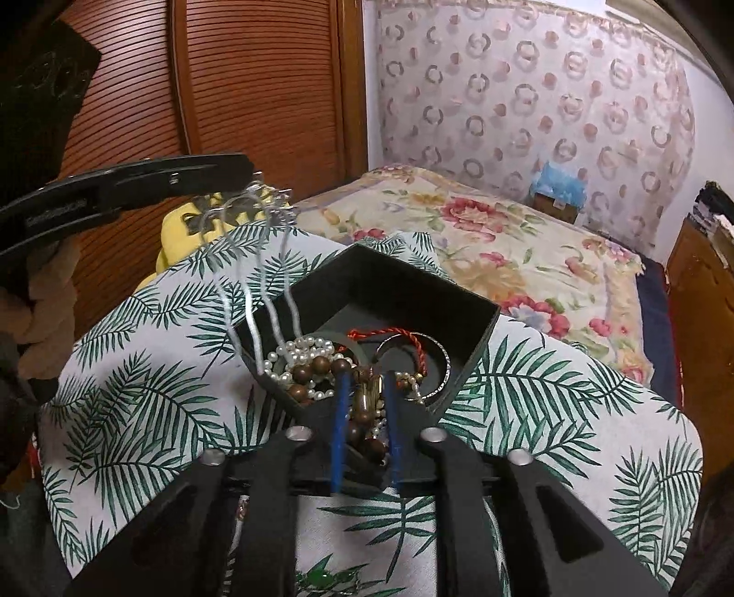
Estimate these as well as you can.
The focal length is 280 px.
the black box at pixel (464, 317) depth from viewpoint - 19 cm
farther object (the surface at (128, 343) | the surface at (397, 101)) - The surface at (397, 101)
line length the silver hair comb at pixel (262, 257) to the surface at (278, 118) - 85 cm
